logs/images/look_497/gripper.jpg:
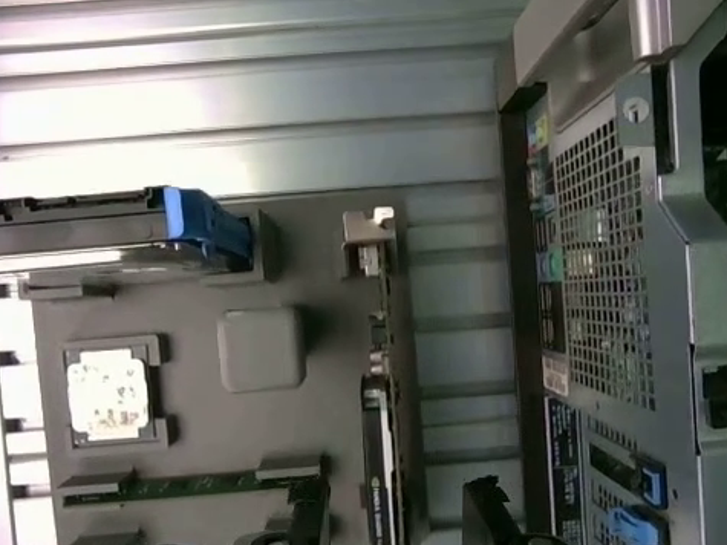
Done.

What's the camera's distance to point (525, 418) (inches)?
13.3 in
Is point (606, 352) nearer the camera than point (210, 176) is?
Yes
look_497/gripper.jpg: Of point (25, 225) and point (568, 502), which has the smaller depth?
Point (25, 225)
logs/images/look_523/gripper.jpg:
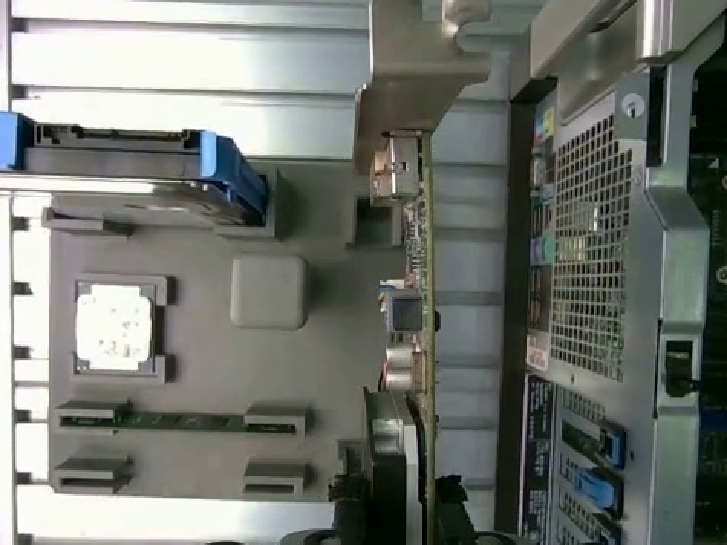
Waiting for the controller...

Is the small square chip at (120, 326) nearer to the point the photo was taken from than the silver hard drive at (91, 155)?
No
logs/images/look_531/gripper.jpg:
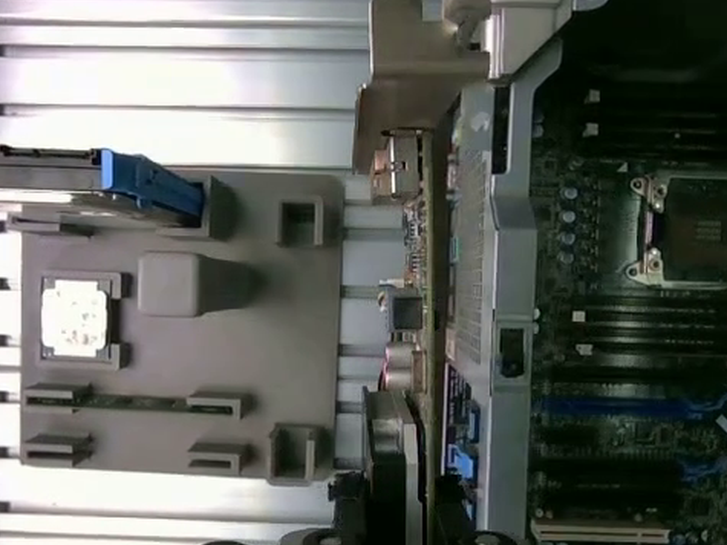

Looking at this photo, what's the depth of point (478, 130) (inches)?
10.2 in
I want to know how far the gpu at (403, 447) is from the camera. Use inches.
5.5 in
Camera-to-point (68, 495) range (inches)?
16.6 in
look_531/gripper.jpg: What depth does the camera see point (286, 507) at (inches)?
16.4 in
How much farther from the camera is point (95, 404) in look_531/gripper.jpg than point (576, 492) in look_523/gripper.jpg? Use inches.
2.6 in
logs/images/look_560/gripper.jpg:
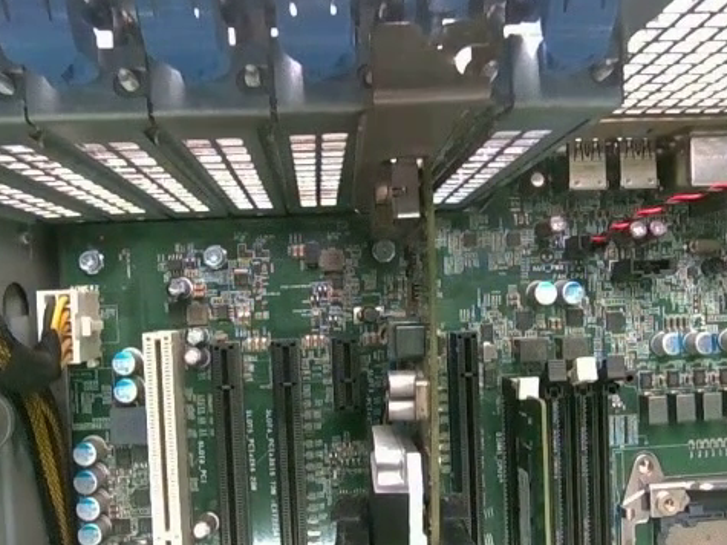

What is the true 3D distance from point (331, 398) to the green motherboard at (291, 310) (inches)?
1.4 in
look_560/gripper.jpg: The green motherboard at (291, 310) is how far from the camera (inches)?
8.4 in
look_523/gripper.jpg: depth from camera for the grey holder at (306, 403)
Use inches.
14.7 in
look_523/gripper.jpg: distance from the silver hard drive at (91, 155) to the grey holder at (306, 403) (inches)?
8.1 in
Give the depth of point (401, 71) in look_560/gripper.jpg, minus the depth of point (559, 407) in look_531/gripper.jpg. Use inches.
-11.2 in
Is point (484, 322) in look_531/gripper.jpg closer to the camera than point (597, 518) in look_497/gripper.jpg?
Yes
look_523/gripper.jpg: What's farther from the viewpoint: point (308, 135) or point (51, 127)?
Point (308, 135)
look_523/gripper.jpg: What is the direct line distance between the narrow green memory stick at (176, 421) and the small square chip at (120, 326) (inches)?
2.6 in
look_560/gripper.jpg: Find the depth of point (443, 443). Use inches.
8.3 in
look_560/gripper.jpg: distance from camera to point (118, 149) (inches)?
4.8 in
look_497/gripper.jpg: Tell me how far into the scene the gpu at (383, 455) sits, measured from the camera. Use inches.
10.8 in
